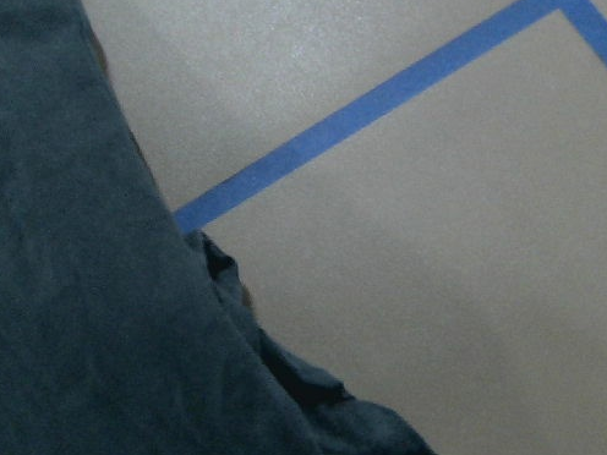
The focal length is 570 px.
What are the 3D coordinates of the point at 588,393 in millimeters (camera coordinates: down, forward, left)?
(50, 175, -86)

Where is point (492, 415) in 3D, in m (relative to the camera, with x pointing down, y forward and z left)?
(0.057, 0.176, -0.057)

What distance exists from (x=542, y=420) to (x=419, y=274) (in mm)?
56

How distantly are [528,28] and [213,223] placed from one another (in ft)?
0.420

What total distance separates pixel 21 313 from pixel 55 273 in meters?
0.017

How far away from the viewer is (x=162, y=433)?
169 mm

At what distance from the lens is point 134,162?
0.181 m

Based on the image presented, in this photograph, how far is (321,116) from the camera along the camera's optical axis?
0.645 ft

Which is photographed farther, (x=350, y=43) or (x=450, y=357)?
(x=350, y=43)

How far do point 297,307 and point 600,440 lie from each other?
0.321ft

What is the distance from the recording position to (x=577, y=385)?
175 millimetres

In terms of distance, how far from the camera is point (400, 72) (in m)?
0.196

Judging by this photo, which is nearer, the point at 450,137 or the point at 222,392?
the point at 222,392

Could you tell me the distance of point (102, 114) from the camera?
185 mm

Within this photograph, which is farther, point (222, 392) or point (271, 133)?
point (271, 133)

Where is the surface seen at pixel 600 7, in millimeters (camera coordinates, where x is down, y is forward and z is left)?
(-76, 195, -102)

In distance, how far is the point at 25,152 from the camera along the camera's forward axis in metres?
0.179

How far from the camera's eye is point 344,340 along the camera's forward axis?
0.183 meters

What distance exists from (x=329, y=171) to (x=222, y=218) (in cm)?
4.0

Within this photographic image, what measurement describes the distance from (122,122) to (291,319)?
0.281ft

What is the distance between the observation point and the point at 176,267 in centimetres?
17.1
